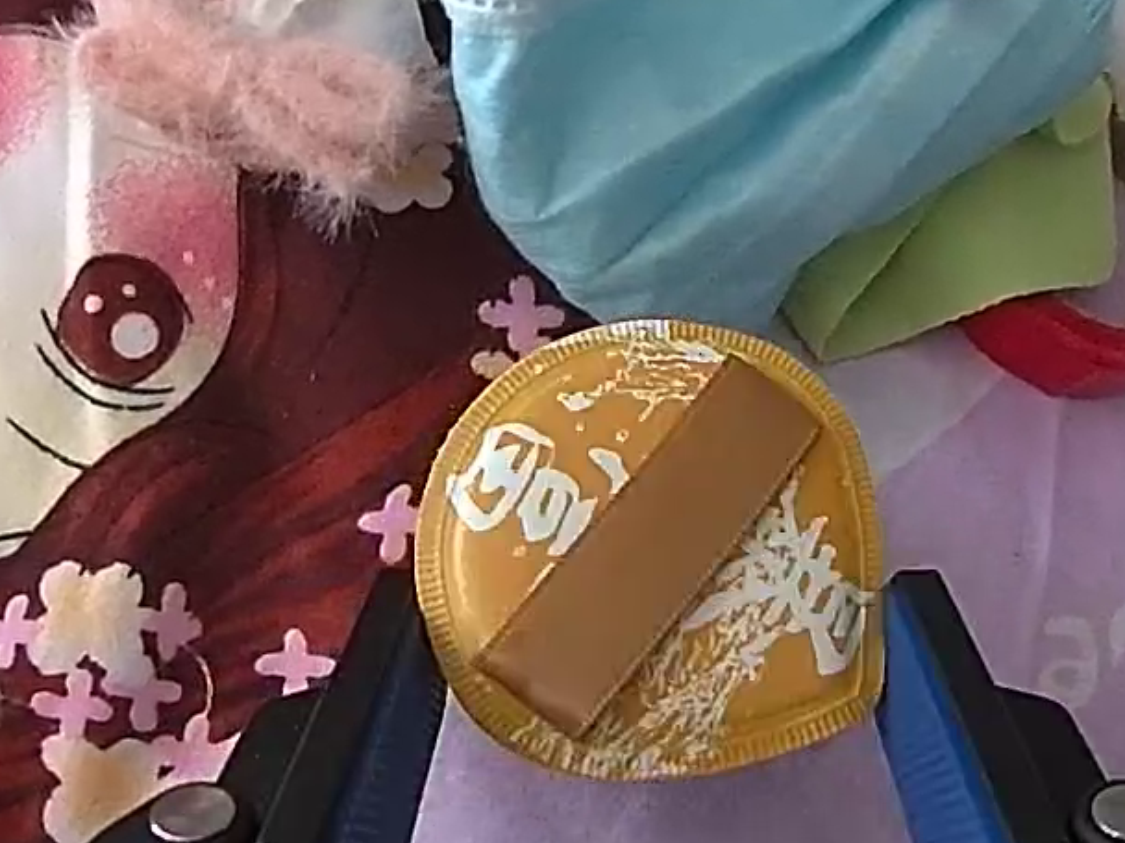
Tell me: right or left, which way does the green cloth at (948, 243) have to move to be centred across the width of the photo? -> left
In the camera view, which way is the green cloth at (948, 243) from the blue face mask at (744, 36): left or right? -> right
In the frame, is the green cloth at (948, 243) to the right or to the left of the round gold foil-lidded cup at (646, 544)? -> right
